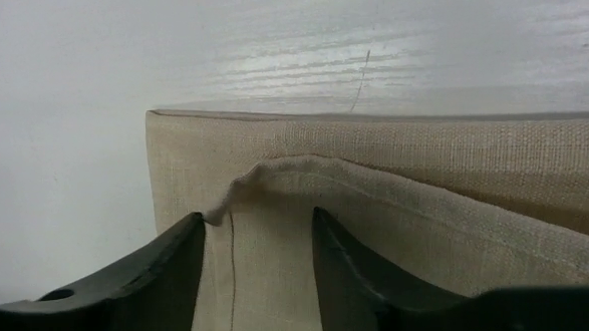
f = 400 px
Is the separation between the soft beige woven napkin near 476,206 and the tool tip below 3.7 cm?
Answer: nope
